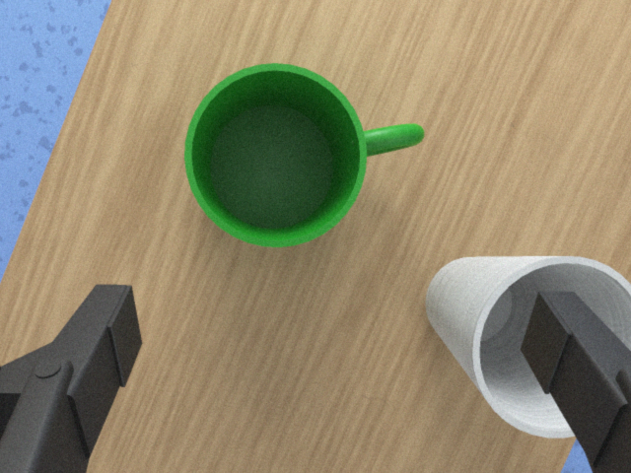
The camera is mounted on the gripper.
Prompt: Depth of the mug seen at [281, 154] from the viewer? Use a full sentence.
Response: The distance between the lens and the mug seen at [281, 154] is 29.0 centimeters.

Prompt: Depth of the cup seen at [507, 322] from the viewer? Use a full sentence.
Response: The distance between the lens and the cup seen at [507, 322] is 31.2 centimeters.

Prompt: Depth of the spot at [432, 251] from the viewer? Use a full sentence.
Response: The distance between the lens and the spot at [432, 251] is 30.9 centimeters.

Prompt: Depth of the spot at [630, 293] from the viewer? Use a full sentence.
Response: The distance between the lens and the spot at [630, 293] is 22.0 centimeters.

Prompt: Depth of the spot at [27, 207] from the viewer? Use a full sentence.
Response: The distance between the lens and the spot at [27, 207] is 28.2 centimeters.

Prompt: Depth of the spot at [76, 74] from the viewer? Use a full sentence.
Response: The distance between the lens and the spot at [76, 74] is 27.9 centimeters.

